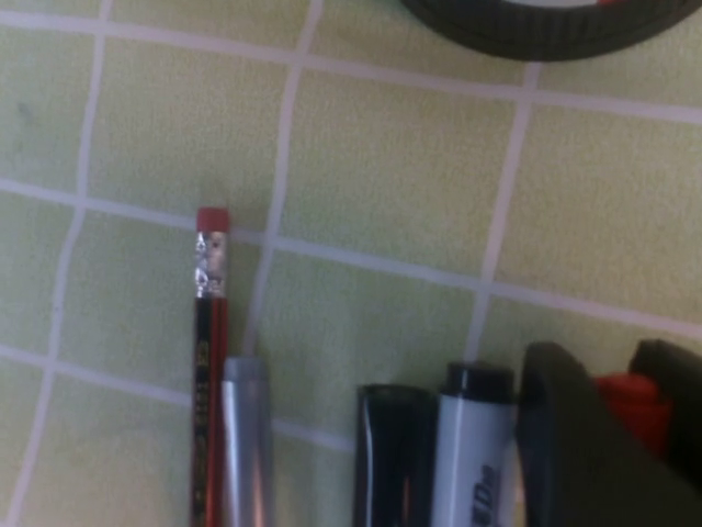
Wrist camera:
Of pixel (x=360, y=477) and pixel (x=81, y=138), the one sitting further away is pixel (x=81, y=138).
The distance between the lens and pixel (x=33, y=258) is 17.4 cm.
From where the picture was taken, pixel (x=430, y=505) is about 13.6 cm away.
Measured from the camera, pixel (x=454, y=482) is 13.4 cm away.
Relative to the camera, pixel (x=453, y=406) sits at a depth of 13.4 cm.
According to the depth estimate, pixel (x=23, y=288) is 17.5 cm from the camera.
